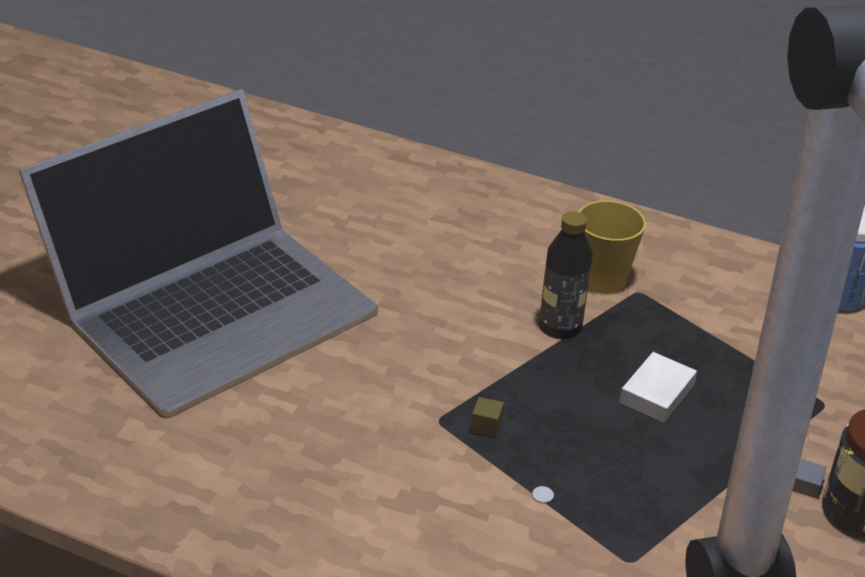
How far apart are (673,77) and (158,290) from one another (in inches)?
82.33

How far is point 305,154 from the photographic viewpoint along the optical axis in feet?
6.929

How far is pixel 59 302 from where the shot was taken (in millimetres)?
1814

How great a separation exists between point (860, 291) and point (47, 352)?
1.037 meters

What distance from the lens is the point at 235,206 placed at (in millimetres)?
1892

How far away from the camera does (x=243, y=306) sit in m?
1.803

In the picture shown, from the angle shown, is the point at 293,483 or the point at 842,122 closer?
the point at 842,122

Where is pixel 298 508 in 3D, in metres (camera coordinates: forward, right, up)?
(1.553, -0.146, -0.241)

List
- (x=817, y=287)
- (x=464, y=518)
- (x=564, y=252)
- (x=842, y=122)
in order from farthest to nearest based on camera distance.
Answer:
(x=564, y=252) → (x=464, y=518) → (x=817, y=287) → (x=842, y=122)

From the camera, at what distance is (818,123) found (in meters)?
1.080

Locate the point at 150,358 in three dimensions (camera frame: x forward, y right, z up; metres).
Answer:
(1.717, -0.341, -0.084)

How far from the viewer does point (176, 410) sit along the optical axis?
165.6cm

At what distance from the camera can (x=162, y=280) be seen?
1.839 metres

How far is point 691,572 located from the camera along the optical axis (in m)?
1.401

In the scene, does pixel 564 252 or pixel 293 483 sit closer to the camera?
pixel 293 483

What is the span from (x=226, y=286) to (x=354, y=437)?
1.026ft

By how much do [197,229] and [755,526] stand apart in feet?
2.857
